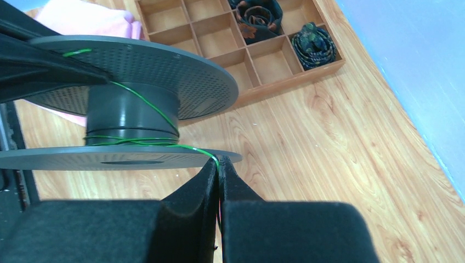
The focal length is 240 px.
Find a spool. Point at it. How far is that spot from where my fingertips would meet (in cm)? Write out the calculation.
Where the fingertips would meet: at (220, 161), depth ≈ 14.9 cm
Spool: at (178, 80), depth ≈ 18.9 cm
Forward = object depth - fingertip depth = 18.9 - 14.9 = 4.0 cm
Right of the fingertips ≈ -3.6 cm
Down from the fingertips ≈ -5.9 cm
Straight-line distance = sqrt(forward^2 + right^2 + down^2) = sqrt(4.0^2 + (-3.6)^2 + (-5.9)^2) = 8.0 cm
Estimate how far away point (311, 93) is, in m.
0.479
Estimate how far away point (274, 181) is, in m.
0.435
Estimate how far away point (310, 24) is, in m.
0.436
